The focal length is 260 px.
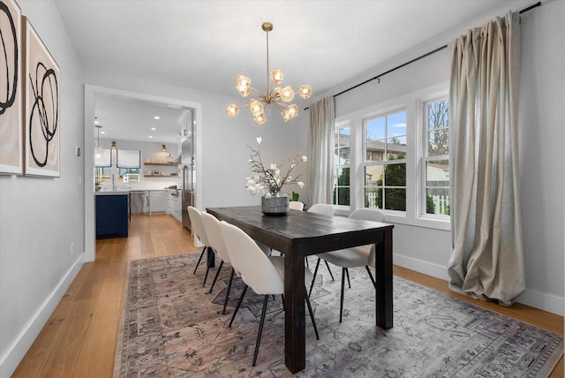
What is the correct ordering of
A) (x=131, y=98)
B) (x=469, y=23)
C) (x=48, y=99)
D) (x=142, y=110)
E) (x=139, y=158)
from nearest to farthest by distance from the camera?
1. (x=48, y=99)
2. (x=469, y=23)
3. (x=131, y=98)
4. (x=142, y=110)
5. (x=139, y=158)

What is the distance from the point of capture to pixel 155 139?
9438 mm

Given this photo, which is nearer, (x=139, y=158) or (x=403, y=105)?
(x=403, y=105)

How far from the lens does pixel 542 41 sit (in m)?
2.15

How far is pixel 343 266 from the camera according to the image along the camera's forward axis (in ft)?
6.69

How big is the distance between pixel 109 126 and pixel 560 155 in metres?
9.03

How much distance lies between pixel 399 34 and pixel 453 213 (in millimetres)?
1985

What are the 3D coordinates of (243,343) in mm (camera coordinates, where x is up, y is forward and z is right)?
(-1013, 1682, -257)

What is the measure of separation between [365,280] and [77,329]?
2570 millimetres

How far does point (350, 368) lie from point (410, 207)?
225cm

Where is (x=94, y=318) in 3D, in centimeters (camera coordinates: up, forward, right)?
(-102, 203, -148)

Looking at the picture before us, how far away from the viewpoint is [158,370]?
1433 millimetres

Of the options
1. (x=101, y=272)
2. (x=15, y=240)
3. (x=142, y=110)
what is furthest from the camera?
(x=142, y=110)

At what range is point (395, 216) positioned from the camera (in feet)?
11.0

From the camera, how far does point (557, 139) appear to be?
6.79 feet

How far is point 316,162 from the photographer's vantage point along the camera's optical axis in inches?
177

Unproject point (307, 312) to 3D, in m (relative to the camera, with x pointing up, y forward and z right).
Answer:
(-1.01, 2.10, 0.21)

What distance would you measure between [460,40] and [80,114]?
179 inches

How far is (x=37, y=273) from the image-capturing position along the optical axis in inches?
72.8

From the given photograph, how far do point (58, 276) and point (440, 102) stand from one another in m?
4.35

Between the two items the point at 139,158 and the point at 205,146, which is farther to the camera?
the point at 139,158

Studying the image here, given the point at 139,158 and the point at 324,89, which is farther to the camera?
the point at 139,158

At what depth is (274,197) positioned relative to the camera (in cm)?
238
